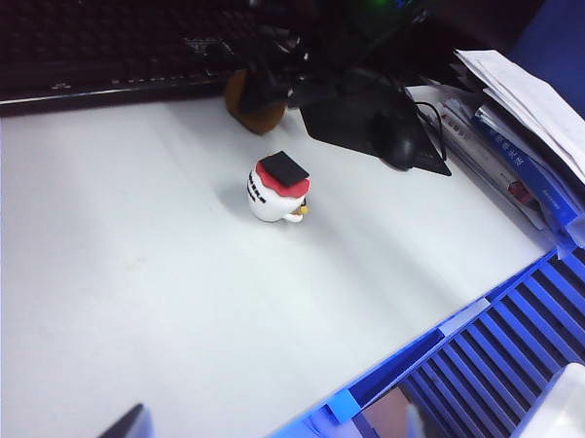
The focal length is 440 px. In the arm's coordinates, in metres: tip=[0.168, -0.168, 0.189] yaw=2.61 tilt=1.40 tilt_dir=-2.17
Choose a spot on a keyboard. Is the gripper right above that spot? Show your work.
Keyboard: at (70, 53)
Going straight down, the gripper lands: below the picture
Error right in the picture ≈ -0.182 m
Error up in the picture ≈ 0.344 m
Picture right, in the arm's axes = (cos(yaw), sin(yaw)) = (cos(2.61), sin(2.61)) = (-0.862, 0.507)
Picture up, in the arm's axes = (-sin(yaw), cos(yaw)) = (-0.507, -0.862)
Move = error right × picture right + error up × picture up = -0.182 × (-0.862, 0.507) + 0.344 × (-0.507, -0.862) = (-0.018, -0.389) m
Goal = tip + move = (0.168, -0.168) + (-0.018, -0.389) = (0.150, -0.557) m
Length of the move = √((-0.018)² + (-0.389)²) = 0.389 m
Lined up (within 0.02 m)? 0.389 ≥ 0.02, so no
